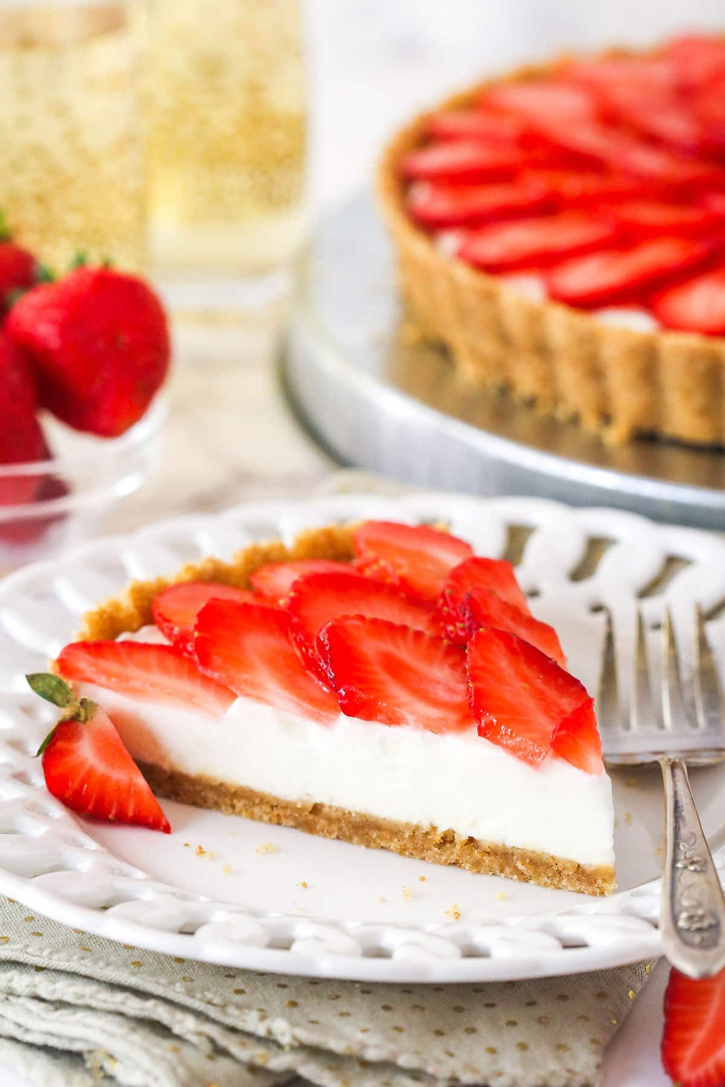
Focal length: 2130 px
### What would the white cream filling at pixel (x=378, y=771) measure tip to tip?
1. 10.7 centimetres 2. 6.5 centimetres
1. 10.7 centimetres

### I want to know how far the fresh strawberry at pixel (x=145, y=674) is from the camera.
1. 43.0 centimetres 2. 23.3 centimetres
1. 43.0 centimetres

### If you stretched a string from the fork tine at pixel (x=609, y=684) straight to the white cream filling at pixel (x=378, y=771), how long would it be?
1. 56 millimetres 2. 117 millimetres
1. 56 millimetres

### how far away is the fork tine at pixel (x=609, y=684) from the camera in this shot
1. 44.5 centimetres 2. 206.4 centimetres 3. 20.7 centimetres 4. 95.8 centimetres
1. 44.5 centimetres

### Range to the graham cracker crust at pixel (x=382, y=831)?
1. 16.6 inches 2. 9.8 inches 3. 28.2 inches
1. 16.6 inches

